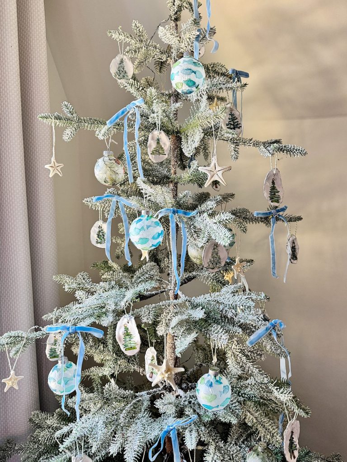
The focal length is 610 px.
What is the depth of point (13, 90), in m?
1.609
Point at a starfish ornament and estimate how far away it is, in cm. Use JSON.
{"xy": [166, 373], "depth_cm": 133.9}
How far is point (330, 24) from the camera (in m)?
1.743
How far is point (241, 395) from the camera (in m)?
1.404
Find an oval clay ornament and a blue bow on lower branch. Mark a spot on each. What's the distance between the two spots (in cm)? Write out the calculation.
Oval clay ornament: at (128, 335), depth ≈ 129.6 cm
Blue bow on lower branch: at (80, 355), depth ≈ 130.8 cm
Difference across the image ≈ 11.3 cm
Depth difference = 130.8 − 129.6 = 1.2 cm
Distance = √(difference across the image² + depth difference²) = √(11.3² + 1.2²) = 11.4 cm
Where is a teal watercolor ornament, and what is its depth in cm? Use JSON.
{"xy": [146, 233], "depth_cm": 126.8}
